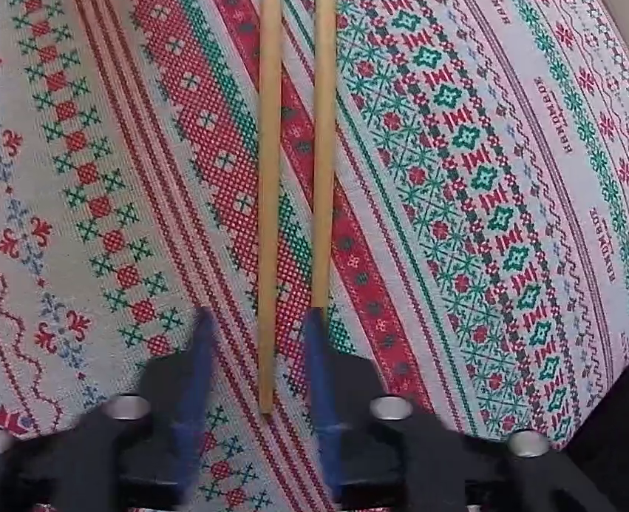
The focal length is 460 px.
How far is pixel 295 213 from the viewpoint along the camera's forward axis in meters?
0.15

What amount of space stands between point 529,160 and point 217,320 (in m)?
0.15

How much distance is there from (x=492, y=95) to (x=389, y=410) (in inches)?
6.23

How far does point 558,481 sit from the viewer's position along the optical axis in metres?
0.06

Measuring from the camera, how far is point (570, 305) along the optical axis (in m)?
0.20

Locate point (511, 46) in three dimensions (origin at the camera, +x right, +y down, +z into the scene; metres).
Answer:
(0.102, -0.102, 0.197)

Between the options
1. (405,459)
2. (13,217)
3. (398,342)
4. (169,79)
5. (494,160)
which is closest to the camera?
(405,459)

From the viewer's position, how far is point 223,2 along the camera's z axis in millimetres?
145

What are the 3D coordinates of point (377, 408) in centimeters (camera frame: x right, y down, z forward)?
(1.2, 2.9, 8.3)

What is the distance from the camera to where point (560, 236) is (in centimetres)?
19.5

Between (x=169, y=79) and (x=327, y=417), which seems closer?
(x=327, y=417)

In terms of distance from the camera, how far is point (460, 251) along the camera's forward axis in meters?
0.17

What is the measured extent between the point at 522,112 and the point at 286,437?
0.17m

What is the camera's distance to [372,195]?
0.16m

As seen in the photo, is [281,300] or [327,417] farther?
[281,300]

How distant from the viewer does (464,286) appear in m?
0.17

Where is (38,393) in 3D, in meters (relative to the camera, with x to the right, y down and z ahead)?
(-0.080, 0.043, 0.114)

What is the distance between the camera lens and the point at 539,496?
0.06 meters

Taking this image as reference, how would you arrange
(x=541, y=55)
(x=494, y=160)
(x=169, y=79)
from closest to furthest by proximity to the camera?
(x=169, y=79)
(x=494, y=160)
(x=541, y=55)

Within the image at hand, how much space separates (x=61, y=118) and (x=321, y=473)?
14.4 cm

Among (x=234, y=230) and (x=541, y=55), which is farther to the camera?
(x=541, y=55)

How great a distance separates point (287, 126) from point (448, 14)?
0.10 meters

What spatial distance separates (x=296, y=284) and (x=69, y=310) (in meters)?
0.07
